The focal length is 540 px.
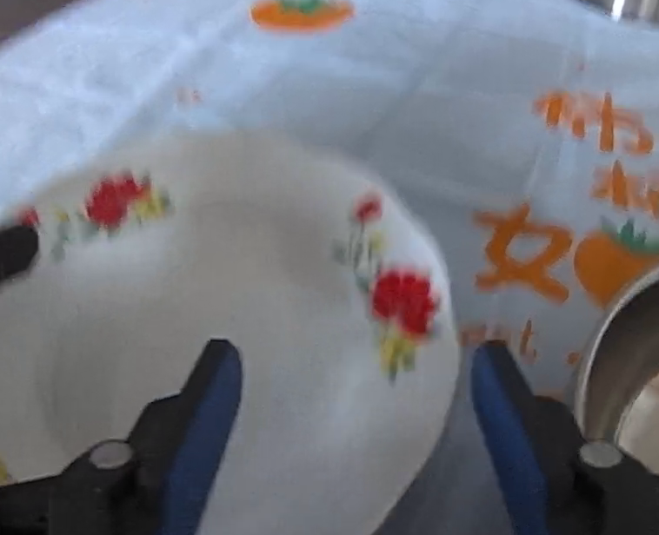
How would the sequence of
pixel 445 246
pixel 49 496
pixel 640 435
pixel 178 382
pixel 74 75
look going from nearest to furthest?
pixel 49 496 → pixel 640 435 → pixel 178 382 → pixel 445 246 → pixel 74 75

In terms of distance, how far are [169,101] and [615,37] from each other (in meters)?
0.371

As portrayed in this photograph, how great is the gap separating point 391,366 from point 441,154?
0.516ft

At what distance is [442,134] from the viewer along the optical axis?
28.2 cm

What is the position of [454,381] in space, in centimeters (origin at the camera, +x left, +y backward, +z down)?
(-3.1, -13.1, 2.9)

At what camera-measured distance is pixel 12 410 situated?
0.508 ft

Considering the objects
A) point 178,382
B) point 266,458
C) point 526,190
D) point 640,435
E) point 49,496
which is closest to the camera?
point 49,496

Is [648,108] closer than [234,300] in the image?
No

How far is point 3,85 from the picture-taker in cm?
37.0

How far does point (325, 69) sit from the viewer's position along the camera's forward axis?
0.340 m

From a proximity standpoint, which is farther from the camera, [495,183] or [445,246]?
[495,183]

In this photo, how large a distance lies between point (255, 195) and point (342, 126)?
109 mm

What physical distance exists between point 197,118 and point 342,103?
0.287ft

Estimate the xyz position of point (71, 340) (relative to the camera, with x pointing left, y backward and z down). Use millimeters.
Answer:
(100, -189, 30)

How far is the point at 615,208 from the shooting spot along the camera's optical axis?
0.235m

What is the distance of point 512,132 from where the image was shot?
0.283 meters

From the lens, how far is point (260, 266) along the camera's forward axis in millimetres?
197

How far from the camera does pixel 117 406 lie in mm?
173

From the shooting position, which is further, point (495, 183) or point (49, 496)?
point (495, 183)

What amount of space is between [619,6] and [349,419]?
484 mm

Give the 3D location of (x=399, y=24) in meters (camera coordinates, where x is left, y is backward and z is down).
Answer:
(-0.055, -0.392, -0.193)

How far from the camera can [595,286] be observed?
0.202 meters

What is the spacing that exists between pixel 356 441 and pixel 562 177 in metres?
0.186
